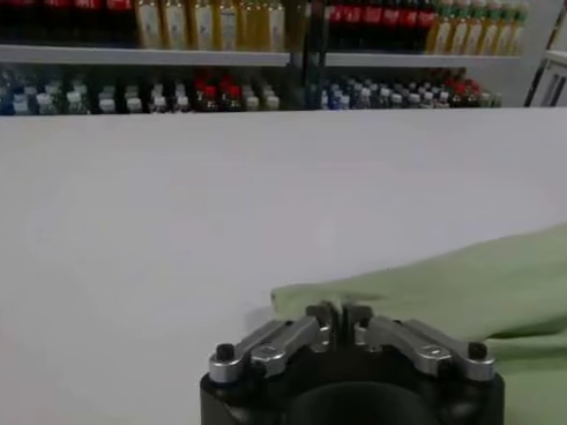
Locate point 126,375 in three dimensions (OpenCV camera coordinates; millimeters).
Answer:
(-88, 92, 220)

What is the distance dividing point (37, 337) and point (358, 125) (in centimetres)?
44.8

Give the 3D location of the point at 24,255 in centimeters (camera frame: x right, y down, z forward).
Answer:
(-18.7, 3.2, 29.2)

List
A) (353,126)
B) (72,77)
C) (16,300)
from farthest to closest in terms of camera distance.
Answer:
(72,77) → (353,126) → (16,300)

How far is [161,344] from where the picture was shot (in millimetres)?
236

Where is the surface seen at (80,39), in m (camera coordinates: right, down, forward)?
(-0.539, -0.459, 1.065)

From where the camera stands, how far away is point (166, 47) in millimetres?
1126

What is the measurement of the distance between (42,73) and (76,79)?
0.357 feet

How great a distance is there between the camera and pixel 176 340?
9.44 inches

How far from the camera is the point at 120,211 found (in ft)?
1.126

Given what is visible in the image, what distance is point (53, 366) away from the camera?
222 millimetres

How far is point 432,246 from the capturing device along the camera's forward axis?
0.331 meters

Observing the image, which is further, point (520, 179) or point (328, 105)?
point (328, 105)

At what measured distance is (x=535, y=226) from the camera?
36.5 cm

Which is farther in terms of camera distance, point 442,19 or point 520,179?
point 442,19

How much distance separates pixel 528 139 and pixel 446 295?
0.416 metres

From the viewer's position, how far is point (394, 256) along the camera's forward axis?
1.037 ft

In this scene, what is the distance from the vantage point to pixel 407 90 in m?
1.499

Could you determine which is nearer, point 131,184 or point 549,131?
point 131,184

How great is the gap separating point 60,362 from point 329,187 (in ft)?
0.893

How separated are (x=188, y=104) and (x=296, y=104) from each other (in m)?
0.341

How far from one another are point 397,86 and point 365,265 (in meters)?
1.395

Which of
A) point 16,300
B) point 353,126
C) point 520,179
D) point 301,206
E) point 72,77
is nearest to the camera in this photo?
point 16,300
